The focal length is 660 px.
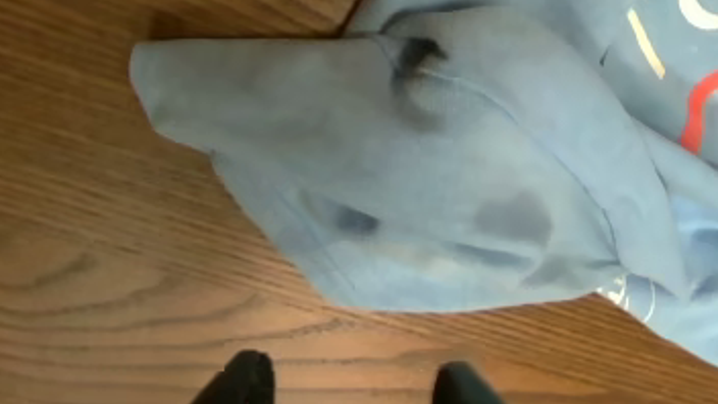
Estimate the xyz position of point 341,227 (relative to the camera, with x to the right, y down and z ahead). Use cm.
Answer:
(-0.6, 0.8, 22.9)

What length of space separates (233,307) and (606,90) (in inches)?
6.01

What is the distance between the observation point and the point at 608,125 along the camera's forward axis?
0.22m

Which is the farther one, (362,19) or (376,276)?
(376,276)

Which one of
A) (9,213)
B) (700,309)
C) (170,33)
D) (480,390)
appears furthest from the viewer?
(700,309)

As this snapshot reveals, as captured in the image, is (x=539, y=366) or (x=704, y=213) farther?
(x=539, y=366)

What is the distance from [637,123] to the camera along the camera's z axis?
22.7 cm

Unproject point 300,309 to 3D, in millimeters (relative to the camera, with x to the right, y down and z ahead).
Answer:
(-22, 40, 251)

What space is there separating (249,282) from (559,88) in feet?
0.42

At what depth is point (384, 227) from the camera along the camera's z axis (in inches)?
8.91

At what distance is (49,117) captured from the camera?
0.706 feet

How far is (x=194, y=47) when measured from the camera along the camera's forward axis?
0.684 feet

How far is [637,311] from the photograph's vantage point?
0.855 ft

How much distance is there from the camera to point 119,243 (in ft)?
0.77

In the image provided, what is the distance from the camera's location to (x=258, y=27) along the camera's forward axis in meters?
0.21

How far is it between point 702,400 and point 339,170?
0.19 metres

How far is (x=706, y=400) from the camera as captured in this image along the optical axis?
28.3 cm

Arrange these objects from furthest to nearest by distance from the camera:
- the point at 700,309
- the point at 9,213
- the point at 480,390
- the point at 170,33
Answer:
the point at 700,309
the point at 9,213
the point at 170,33
the point at 480,390

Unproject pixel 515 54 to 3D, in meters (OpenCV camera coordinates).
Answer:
(0.051, -0.048, 0.212)

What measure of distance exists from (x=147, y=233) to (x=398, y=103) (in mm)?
100

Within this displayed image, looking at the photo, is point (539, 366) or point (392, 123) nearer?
point (392, 123)

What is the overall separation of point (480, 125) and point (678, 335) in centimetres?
13.0

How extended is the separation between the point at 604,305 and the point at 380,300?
0.09 metres
